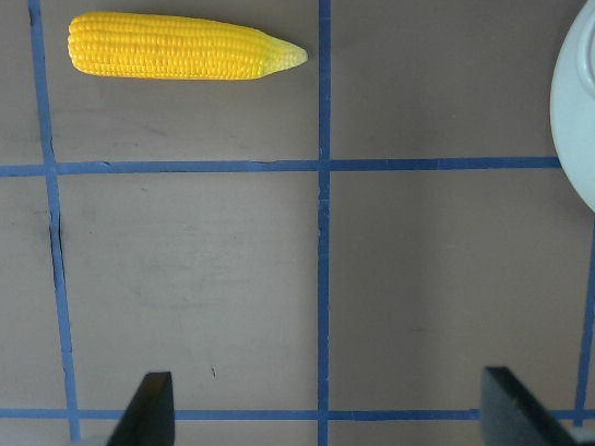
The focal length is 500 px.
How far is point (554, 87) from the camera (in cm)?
36.7
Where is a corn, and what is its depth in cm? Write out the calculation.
Position in the image: (183, 46)
Endpoints: (68, 42), (307, 54)
Apparent span = √((307 − 68)² + (54 − 42)²) = 239 px
True span ≈ 18.1 cm
Depth = focal length × true span / apparent span = 500 × 18.1 / 239 = 37.9 cm
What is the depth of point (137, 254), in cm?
45.4
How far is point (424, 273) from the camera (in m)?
0.450
